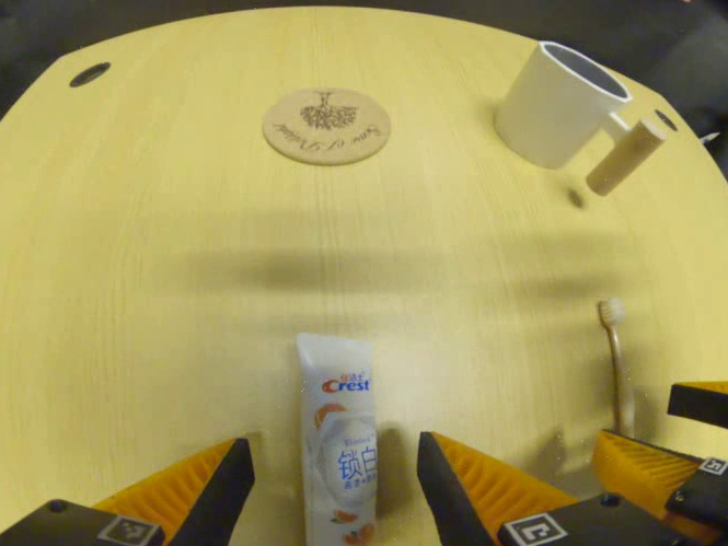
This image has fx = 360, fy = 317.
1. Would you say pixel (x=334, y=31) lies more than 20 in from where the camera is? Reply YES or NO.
NO
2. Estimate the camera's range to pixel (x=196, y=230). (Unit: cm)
roughly 19.9 cm
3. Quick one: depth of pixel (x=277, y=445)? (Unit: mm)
roughly 154 mm
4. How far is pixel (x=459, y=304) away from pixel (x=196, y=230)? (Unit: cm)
roughly 16.8 cm
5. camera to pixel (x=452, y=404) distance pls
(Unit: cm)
roughly 17.7 cm
